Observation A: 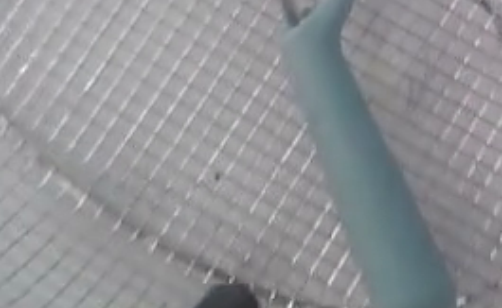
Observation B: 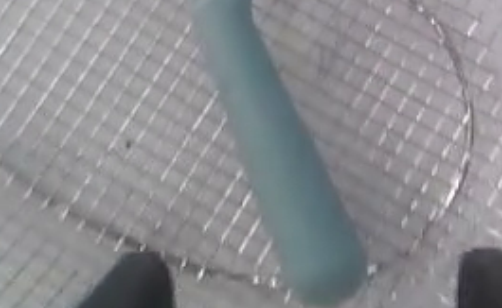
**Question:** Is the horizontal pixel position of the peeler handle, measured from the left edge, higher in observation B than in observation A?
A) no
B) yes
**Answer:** A) no

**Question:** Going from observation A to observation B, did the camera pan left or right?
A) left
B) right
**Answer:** B) right

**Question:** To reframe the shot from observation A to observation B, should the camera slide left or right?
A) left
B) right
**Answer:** B) right

